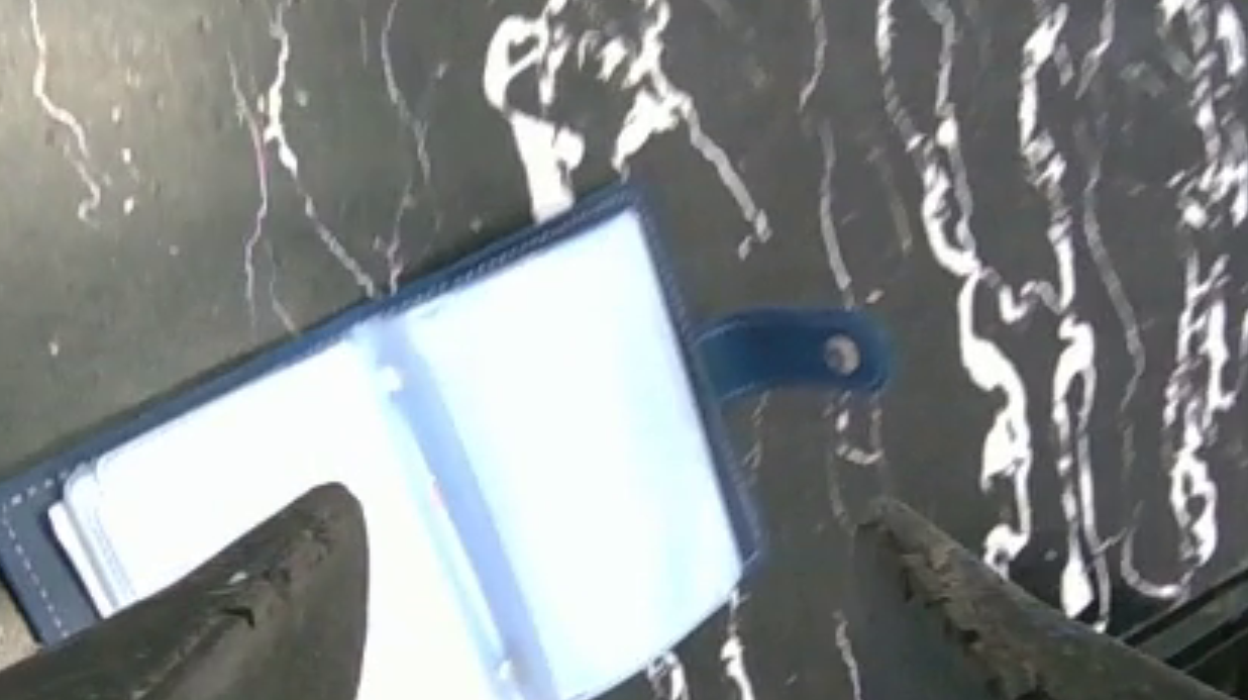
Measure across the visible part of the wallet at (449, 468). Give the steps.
True size ≈ 9.9 cm
Endpoints: (346, 317), (601, 690)
Size in pixels = √((601 - 346)² + (690 - 317)²) = 452 px
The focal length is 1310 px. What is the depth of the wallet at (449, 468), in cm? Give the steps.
Distance = focal length × true size / size in pixels = 1310 × 9.9 / 452 = 28.7 cm
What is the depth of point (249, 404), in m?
0.244
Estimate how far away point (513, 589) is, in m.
0.278
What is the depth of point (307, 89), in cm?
26.2
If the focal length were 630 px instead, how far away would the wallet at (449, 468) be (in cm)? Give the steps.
Distance = focal length × true size / size in pixels = 630 × 9.9 / 452 = 13.8 cm
